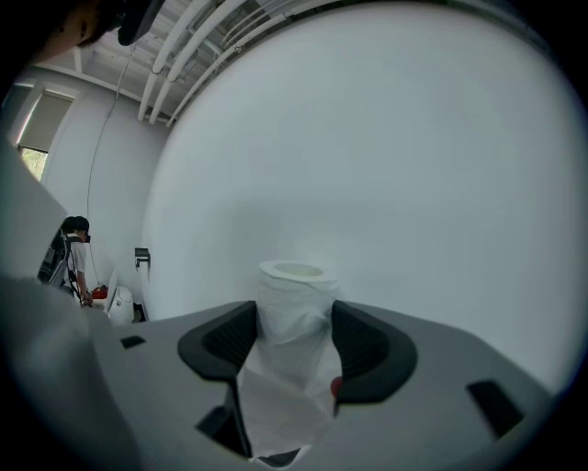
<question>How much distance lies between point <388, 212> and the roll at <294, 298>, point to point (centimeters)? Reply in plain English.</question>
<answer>Straight-line distance, point <388, 212> to the roll at <294, 298>: 10.1 cm.</answer>
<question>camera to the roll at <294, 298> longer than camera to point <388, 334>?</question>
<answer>Yes</answer>
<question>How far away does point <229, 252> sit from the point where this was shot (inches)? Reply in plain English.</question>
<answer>Relative to the camera, point <229, 252> sits at a depth of 7.8 in.</answer>
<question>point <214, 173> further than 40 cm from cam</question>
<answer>No</answer>
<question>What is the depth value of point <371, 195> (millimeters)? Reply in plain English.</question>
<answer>The estimated depth of point <371, 195> from the camera is 112 mm.</answer>
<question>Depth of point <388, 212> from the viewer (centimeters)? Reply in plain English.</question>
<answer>The camera is separated from point <388, 212> by 10.4 cm.</answer>
